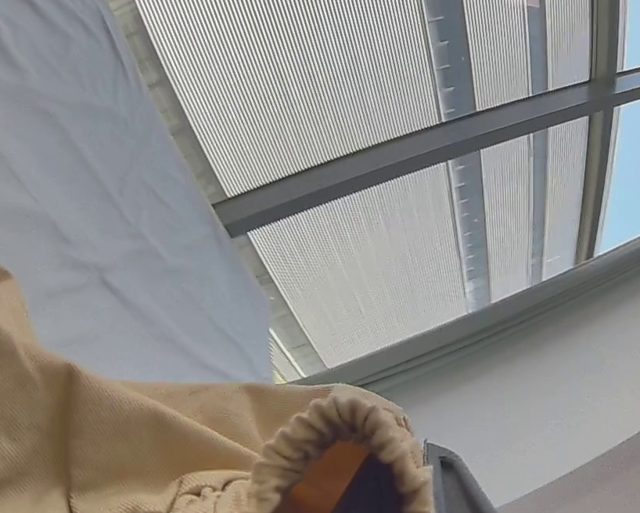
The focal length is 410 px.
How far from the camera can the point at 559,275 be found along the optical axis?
1873mm

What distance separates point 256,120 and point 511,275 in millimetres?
1451

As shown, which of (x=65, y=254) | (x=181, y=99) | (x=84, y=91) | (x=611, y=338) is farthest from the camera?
(x=611, y=338)

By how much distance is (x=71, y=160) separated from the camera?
2.076 ft

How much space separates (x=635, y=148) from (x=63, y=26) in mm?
2330

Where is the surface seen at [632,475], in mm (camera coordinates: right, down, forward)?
(1780, 1350, 1770)

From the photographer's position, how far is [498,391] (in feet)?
5.871

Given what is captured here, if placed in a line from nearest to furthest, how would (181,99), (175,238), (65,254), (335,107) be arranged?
1. (65,254)
2. (175,238)
3. (181,99)
4. (335,107)

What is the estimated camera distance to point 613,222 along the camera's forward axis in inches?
75.47

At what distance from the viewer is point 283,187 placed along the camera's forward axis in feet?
4.797

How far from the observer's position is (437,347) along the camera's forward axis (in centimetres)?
189.0

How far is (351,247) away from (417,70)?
723 millimetres

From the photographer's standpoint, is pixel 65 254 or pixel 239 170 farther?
pixel 239 170

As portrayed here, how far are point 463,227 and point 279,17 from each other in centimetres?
110.7

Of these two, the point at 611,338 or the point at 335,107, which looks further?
the point at 611,338

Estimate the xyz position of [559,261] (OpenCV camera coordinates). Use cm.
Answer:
(131.3, 3.5, 198.5)

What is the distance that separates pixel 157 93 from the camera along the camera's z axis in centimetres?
120.3

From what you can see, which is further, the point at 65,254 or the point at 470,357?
the point at 470,357

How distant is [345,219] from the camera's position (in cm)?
153.1

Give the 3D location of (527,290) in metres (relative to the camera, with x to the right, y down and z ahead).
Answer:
(1.046, 0.184, 1.875)

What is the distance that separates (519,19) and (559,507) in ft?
8.195

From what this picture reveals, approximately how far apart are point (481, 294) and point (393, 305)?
0.497m

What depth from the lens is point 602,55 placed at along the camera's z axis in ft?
4.252
